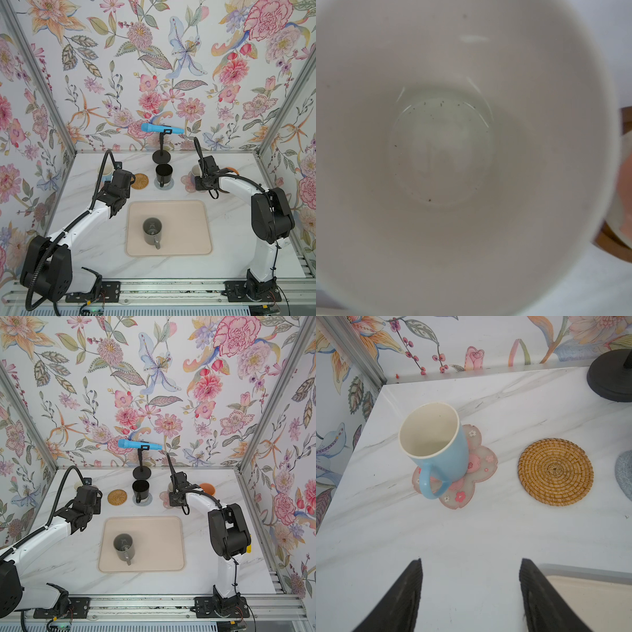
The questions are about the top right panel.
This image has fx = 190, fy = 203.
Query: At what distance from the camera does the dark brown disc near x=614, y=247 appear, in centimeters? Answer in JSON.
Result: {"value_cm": 16.6}
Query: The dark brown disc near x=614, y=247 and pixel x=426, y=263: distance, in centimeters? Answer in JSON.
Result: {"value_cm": 15.0}
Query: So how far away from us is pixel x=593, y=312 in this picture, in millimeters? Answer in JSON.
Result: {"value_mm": 173}
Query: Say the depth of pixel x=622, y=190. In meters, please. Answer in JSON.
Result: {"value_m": 0.132}
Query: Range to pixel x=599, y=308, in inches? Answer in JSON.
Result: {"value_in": 6.9}
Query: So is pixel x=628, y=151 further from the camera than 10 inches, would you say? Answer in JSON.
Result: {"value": false}
